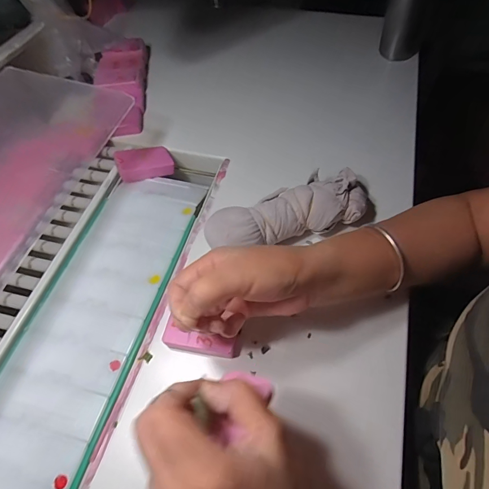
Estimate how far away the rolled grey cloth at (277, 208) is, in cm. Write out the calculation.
Opposite edges: (205, 239), (366, 187)
Physical size: about 19.6 cm
Size in pixels = sqrt((366 - 205)^2 + (239 - 187)^2) = 169 px
Focal length: about 360 px
Distance from the camera = focal length * physical size / size in pixels = 360 * 19.6 / 169 = 41.8 cm
